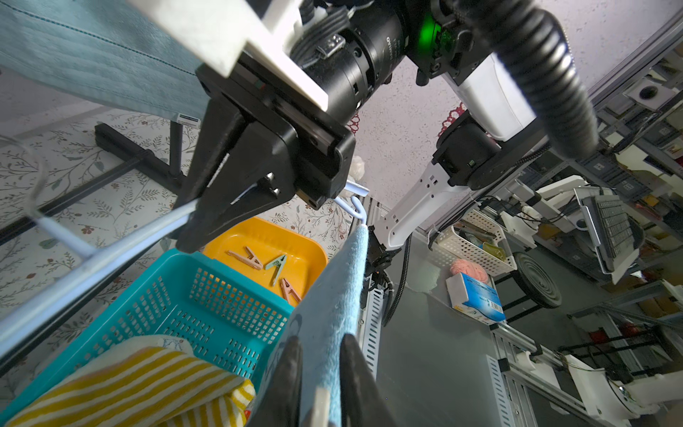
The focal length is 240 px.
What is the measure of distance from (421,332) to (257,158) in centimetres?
63.9

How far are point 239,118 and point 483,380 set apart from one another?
30.85 inches

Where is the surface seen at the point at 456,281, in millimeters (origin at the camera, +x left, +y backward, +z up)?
(-401, -728, -200)

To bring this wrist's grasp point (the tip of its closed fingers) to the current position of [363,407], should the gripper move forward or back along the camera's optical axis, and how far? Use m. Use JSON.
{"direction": "back", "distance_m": 0.036}

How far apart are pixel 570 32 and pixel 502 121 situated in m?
0.503

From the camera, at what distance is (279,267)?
531mm

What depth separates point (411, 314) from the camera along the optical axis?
2.035ft

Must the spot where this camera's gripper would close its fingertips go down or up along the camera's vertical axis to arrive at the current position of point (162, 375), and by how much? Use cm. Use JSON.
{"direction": "down", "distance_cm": 12.7}

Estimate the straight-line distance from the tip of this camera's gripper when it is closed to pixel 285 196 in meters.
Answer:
0.085

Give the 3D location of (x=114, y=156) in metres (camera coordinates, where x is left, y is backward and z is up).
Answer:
(0.465, -0.529, 0.115)

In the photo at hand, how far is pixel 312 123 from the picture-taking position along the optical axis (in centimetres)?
11.8

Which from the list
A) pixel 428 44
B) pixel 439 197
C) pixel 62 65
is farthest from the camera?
pixel 439 197

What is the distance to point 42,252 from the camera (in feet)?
1.234

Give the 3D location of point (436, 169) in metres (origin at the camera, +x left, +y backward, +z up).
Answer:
(-0.190, -0.407, 0.067)

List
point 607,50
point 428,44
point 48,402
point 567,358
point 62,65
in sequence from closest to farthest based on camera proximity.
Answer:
point 428,44
point 48,402
point 62,65
point 607,50
point 567,358

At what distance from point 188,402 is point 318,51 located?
345mm

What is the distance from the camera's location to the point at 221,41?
6.6cm

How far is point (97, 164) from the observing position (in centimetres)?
50.2

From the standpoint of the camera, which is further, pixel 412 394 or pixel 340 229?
pixel 340 229

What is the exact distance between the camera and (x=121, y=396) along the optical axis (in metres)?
0.251

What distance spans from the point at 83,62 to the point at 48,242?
0.934ft

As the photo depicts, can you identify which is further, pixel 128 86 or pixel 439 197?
pixel 439 197

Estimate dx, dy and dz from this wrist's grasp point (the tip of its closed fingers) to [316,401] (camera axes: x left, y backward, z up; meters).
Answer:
(0.002, 0.033, 0.004)

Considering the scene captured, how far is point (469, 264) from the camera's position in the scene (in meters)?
0.778

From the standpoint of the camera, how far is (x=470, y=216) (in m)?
0.850

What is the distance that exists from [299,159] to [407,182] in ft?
2.395

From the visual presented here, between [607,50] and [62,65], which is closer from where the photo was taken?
[62,65]
